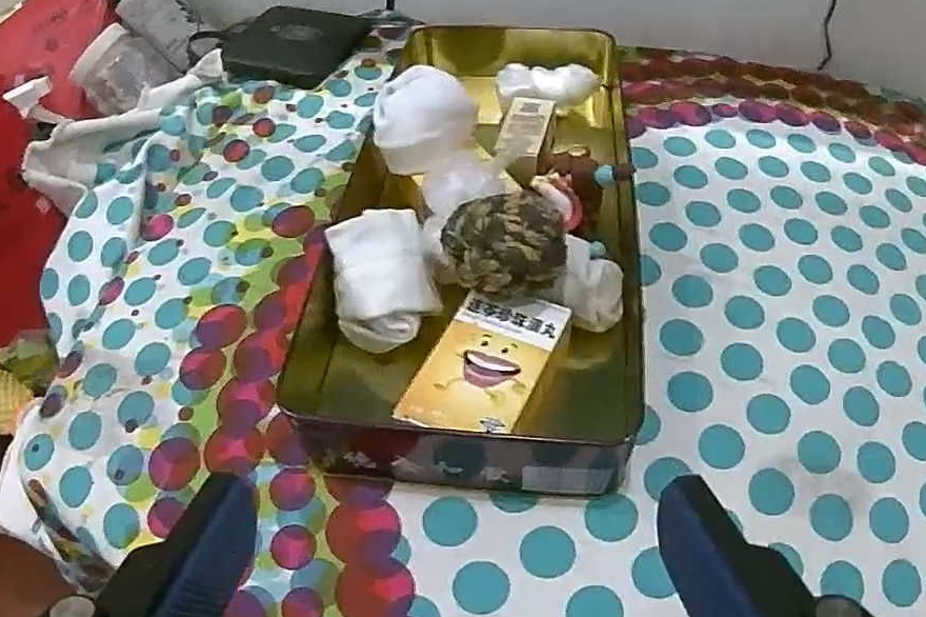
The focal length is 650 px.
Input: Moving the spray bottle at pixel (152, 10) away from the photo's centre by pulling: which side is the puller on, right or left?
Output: left
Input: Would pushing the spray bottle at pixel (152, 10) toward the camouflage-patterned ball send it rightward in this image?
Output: yes
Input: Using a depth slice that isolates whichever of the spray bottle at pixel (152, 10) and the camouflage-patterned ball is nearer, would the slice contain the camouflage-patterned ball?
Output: yes
